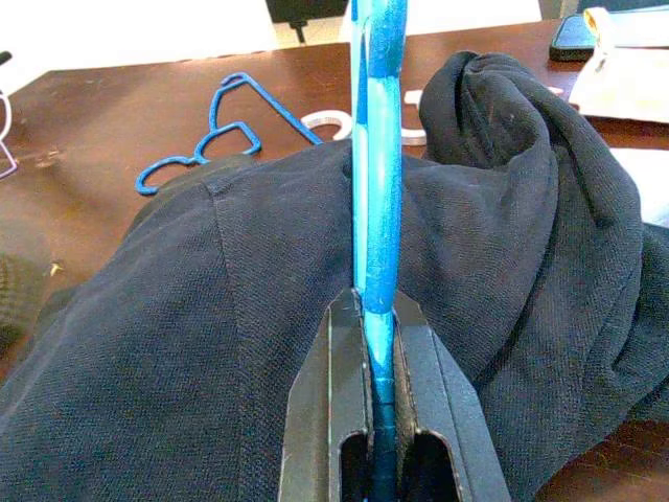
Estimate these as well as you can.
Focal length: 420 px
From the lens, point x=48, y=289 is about 34.9 cm away.
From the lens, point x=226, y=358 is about 12.1 cm away.
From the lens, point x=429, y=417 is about 6.6 cm away.
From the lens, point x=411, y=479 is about 6.7 cm away.
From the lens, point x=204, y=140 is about 45.7 cm away.
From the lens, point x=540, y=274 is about 15.3 cm away.
